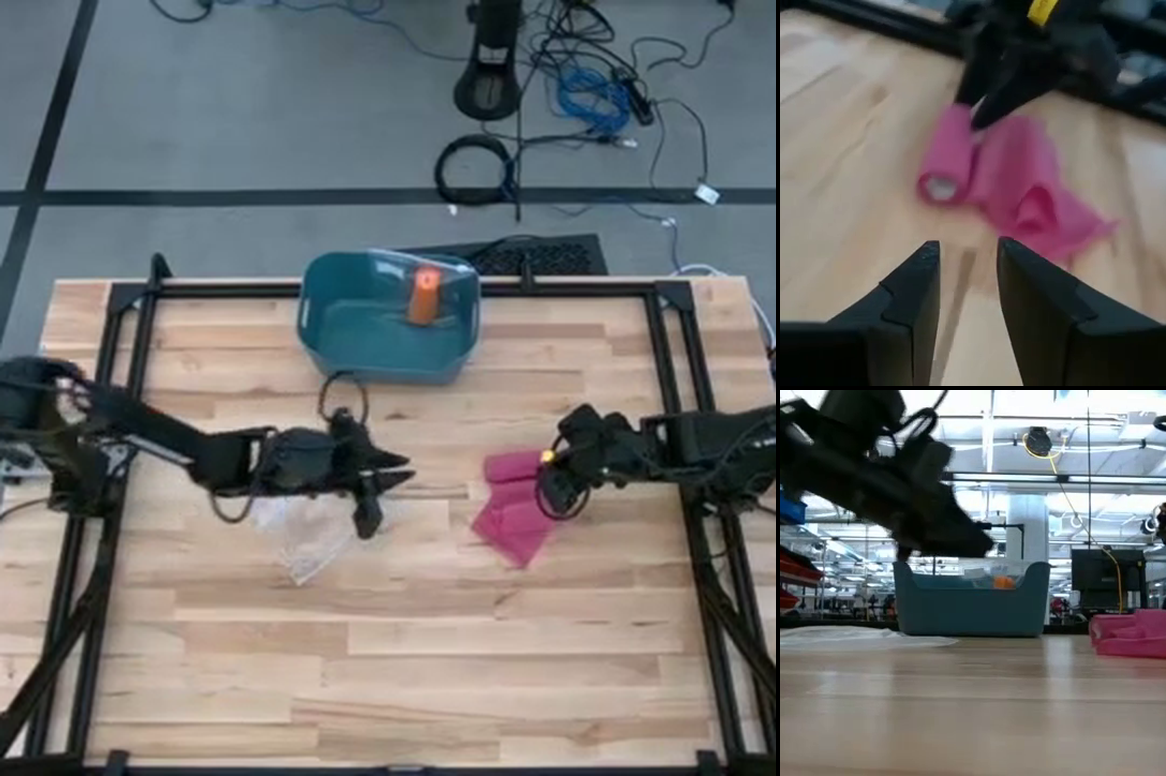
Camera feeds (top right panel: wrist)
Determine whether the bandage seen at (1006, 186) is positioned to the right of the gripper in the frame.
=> yes
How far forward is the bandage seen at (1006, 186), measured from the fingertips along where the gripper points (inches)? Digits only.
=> 7.1
